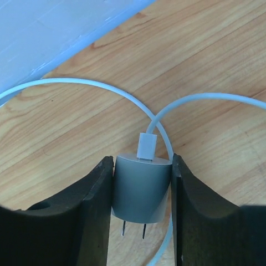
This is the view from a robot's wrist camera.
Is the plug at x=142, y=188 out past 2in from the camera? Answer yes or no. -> yes
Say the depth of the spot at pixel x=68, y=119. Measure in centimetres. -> 18.7cm
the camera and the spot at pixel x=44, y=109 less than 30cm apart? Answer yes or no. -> yes
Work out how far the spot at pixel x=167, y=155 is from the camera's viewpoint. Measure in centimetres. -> 16.1cm
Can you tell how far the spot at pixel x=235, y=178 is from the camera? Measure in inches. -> 5.8in
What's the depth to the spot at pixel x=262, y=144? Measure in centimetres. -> 14.4cm
